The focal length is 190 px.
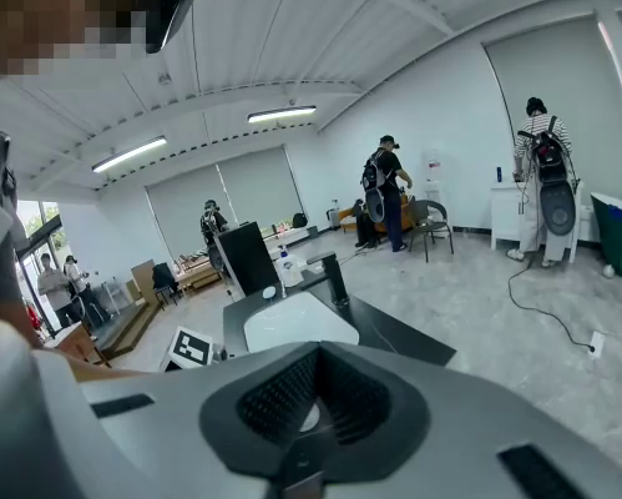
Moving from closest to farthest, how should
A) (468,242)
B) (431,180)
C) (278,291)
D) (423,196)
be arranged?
(278,291)
(468,242)
(431,180)
(423,196)

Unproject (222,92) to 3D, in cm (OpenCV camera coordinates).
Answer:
(-117.8, -203.1, 192.4)

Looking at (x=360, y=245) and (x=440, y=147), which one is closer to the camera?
(x=440, y=147)

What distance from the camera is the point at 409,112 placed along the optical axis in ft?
7.521

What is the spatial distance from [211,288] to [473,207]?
15.200 ft

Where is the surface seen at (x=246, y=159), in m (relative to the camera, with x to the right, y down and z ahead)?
(-1.501, -2.069, 3.991)

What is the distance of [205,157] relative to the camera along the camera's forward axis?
3581 mm

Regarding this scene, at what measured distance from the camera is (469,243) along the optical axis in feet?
6.542

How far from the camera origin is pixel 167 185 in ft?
11.485

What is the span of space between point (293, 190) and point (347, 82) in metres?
2.616

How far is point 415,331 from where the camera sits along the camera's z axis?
15.95 inches

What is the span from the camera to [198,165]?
356.5 cm

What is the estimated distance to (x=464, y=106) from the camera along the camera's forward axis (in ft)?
5.274

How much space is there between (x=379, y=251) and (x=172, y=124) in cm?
371.4

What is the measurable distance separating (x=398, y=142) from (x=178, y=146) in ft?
13.212

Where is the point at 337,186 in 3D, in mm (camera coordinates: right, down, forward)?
(663, -1618, 4659)

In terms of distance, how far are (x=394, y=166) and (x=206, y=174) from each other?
12.576 feet

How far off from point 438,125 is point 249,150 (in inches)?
145.25

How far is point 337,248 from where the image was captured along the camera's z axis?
3.430 meters

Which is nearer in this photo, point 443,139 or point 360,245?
point 443,139

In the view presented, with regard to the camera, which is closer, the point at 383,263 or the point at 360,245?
the point at 383,263

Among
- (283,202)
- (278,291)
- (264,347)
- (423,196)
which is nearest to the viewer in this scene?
(264,347)

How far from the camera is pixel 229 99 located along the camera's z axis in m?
1.978
